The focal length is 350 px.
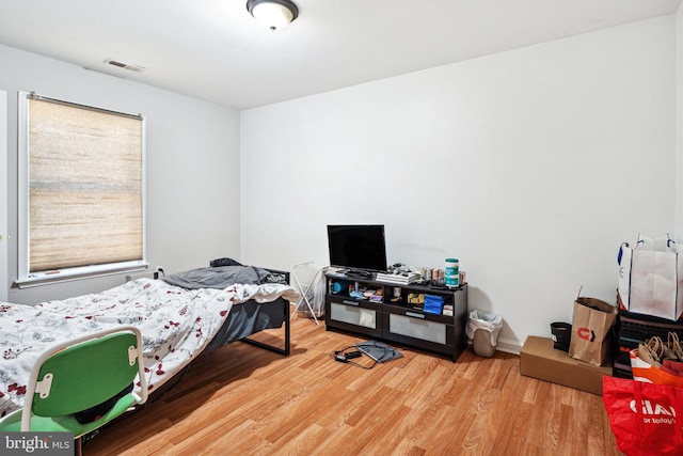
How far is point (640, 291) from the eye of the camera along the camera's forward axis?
2.22m

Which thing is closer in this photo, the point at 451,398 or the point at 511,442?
the point at 511,442

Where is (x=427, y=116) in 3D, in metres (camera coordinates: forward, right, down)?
(3.55, 0.86, -1.11)

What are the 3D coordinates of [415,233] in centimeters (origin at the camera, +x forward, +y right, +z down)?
(366, 77, 6)

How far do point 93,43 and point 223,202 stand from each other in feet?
7.75

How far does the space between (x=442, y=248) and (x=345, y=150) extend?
1600mm

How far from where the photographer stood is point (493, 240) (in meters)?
3.23

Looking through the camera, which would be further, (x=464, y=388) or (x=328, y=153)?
(x=328, y=153)

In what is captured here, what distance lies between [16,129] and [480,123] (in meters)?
4.16

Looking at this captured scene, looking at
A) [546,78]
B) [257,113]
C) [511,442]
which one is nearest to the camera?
[511,442]

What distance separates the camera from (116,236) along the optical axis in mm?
3826

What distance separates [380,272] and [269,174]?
227 cm

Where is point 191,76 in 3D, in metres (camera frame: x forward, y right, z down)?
(3.78, -1.60, -1.62)

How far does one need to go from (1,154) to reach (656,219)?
17.1 feet

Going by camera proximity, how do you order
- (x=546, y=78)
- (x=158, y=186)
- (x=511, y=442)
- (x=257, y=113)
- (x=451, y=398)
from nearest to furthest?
(x=511, y=442) → (x=451, y=398) → (x=546, y=78) → (x=158, y=186) → (x=257, y=113)

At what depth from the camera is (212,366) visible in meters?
2.92

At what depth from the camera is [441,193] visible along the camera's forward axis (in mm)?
3492

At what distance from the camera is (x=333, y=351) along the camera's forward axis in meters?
3.26

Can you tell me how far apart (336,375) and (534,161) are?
2.43 metres

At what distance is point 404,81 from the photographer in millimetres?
3688

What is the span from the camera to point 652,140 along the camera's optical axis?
2596 millimetres

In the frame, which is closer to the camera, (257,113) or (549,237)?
(549,237)

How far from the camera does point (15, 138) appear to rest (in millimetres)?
3127
